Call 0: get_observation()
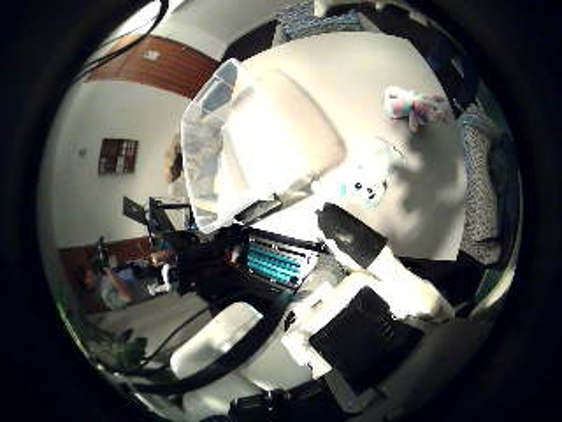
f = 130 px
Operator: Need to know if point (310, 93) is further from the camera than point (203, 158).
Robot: Nope.
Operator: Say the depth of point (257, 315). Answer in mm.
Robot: 171
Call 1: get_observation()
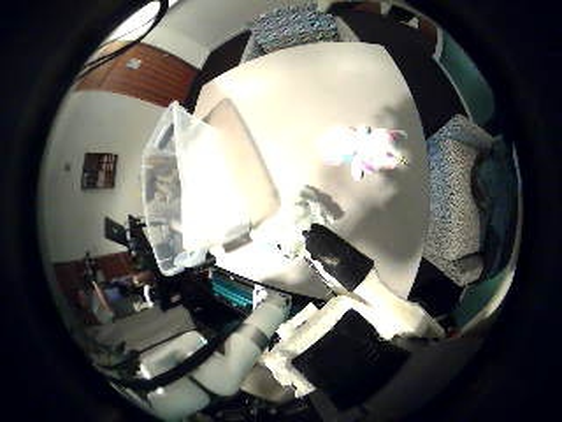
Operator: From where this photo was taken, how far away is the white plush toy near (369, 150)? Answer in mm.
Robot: 178
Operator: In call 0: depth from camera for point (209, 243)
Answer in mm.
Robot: 861
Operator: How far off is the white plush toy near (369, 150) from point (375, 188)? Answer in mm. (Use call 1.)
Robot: 95
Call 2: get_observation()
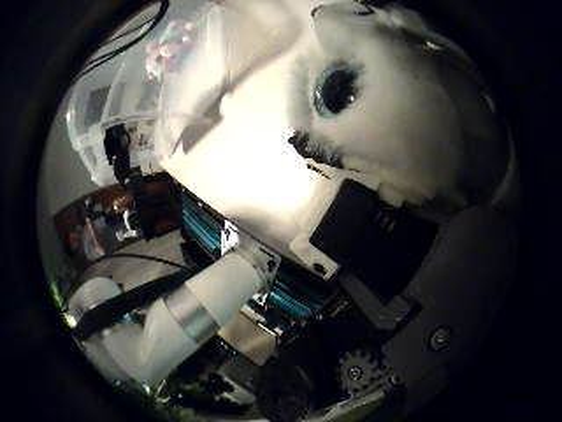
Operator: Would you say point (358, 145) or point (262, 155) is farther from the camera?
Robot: point (262, 155)
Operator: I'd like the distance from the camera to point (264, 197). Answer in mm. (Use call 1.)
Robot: 340
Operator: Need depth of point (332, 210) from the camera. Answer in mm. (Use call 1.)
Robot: 274
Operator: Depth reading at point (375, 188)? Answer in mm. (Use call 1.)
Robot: 236
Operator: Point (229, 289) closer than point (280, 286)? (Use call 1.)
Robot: Nope.
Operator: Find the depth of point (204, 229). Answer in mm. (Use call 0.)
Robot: 283
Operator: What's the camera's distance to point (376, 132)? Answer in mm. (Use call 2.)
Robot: 72
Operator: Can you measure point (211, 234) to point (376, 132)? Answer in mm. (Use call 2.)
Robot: 370
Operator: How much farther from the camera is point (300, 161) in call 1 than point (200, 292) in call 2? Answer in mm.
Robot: 147
